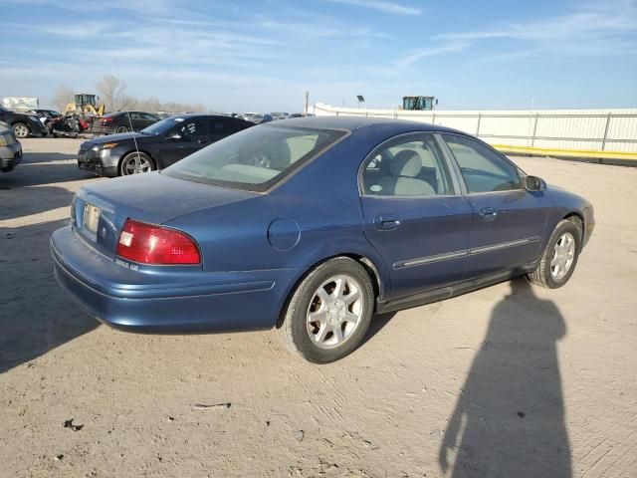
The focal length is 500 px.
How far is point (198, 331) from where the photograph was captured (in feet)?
8.94

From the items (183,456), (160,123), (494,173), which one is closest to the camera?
(183,456)

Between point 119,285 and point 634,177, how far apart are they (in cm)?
1565

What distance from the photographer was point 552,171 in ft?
49.5

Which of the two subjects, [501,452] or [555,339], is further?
[555,339]

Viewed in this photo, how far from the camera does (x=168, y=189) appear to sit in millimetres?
3031

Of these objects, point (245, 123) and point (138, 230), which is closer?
point (138, 230)

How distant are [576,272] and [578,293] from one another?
28.6 inches

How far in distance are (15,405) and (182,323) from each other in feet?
3.13

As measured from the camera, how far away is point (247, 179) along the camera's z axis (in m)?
3.09

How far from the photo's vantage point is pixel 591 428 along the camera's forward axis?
264 cm

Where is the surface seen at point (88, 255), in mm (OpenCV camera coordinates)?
(-1346, 96, 2900)

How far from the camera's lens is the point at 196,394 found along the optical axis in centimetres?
279

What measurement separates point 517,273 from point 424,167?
4.79ft

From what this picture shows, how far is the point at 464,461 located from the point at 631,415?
3.75 feet

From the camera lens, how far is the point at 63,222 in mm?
6246

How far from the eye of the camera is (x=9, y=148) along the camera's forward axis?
8.38 m

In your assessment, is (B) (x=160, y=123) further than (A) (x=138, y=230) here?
Yes

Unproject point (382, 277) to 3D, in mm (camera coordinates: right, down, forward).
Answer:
(425, 254, 3287)

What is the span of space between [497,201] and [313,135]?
1608mm

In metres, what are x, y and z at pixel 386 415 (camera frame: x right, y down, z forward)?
(0.37, 0.96, 2.69)

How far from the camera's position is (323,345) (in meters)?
3.13

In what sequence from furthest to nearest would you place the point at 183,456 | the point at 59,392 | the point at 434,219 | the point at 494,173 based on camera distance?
the point at 494,173 > the point at 434,219 > the point at 59,392 > the point at 183,456
